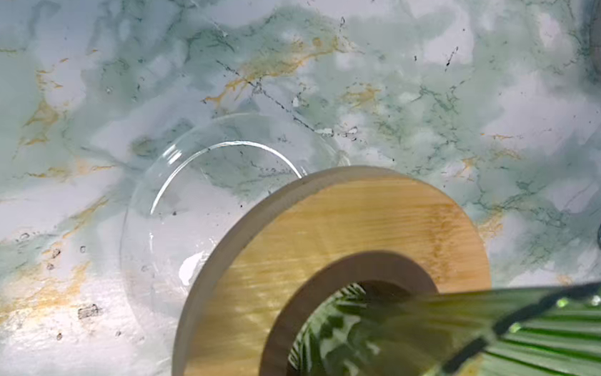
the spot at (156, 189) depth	0.22 m
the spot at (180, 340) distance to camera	0.12 m
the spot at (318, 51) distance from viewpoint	0.24 m
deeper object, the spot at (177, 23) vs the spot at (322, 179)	the spot at (177, 23)
